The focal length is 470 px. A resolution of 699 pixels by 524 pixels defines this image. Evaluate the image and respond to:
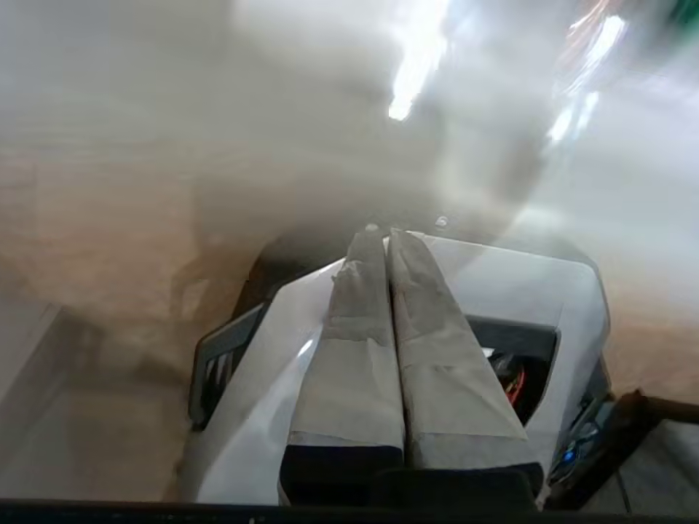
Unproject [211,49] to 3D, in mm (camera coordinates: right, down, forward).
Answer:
(-173, -265, 591)

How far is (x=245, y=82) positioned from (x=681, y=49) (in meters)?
0.62

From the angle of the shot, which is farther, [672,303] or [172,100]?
[672,303]

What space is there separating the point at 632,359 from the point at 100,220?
1.05 metres

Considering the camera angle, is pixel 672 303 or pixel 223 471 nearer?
pixel 223 471

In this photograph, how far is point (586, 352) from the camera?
24.19 inches

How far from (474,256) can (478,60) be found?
1.010ft

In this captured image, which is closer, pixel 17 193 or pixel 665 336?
pixel 17 193

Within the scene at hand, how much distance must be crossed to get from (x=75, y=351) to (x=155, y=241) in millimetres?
261

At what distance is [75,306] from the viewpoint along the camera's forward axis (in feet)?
2.46

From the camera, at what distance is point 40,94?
1.921 feet

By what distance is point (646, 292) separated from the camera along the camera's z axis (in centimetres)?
91.3

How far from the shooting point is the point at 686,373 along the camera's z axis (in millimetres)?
1049

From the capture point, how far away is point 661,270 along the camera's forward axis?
0.89 metres

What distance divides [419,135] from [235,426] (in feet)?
1.54

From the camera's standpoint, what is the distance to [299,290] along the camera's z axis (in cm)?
50.3

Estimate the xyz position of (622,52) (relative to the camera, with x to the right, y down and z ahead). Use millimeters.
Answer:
(388, -298, 675)

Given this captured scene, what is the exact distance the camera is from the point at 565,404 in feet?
2.13

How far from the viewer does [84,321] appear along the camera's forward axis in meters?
0.76

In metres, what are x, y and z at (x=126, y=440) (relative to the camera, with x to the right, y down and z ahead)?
(-0.428, 0.343, 0.891)

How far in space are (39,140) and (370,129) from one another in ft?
1.45
